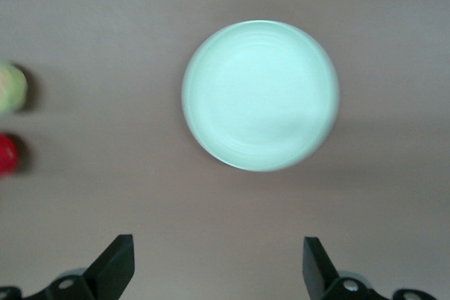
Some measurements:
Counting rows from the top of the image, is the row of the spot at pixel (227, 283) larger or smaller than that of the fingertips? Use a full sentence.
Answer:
The row number is larger for the spot at pixel (227, 283).
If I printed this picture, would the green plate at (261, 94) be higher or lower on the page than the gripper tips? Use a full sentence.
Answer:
The green plate at (261, 94) is higher in the picture.
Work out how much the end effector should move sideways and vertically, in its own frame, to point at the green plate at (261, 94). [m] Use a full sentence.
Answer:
The in-plane displacement from the gripper axis to the green plate at (261, 94) amounts to 0.046 m right and 0.092 m up.
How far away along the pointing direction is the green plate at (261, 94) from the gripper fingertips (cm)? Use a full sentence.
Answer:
The approach depth from the fingertips to the green plate at (261, 94) is about 30.2 cm.
